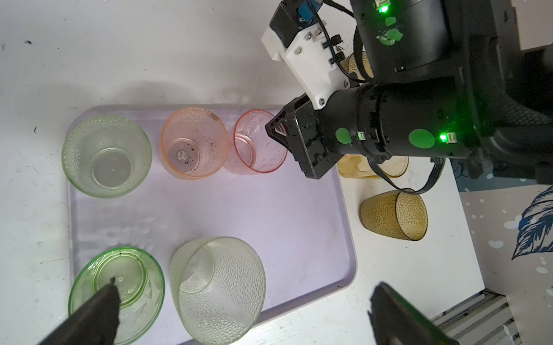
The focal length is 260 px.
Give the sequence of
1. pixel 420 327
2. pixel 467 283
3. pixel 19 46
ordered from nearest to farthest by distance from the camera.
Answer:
1. pixel 420 327
2. pixel 19 46
3. pixel 467 283

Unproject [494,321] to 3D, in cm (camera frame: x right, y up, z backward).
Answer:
(44.4, -28.3, -63.0)

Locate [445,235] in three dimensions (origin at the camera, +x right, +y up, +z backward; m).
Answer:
(0.343, -0.117, -0.599)

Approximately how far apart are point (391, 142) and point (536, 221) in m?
0.595

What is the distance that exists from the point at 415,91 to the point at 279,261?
277mm

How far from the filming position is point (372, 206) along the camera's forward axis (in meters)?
0.453

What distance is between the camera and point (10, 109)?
24.2 cm

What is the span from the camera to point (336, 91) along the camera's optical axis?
24.6cm

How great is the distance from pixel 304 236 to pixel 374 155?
0.703 ft

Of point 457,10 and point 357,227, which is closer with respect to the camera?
point 457,10

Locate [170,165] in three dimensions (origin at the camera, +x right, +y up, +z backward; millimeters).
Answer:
(-106, 7, -246)

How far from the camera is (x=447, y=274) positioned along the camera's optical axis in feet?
1.897

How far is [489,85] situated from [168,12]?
1.248 feet

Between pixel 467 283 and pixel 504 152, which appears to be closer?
pixel 504 152

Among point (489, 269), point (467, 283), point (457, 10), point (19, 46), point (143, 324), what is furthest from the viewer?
point (489, 269)

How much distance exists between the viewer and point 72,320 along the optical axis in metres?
0.072

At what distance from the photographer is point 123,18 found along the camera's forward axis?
12.39 inches

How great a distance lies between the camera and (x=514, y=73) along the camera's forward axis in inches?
6.25

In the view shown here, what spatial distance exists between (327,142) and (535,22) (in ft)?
1.996

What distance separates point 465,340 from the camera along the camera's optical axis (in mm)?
570

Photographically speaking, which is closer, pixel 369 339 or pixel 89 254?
pixel 89 254

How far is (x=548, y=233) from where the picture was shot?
0.590 metres

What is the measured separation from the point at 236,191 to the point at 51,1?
0.326 meters
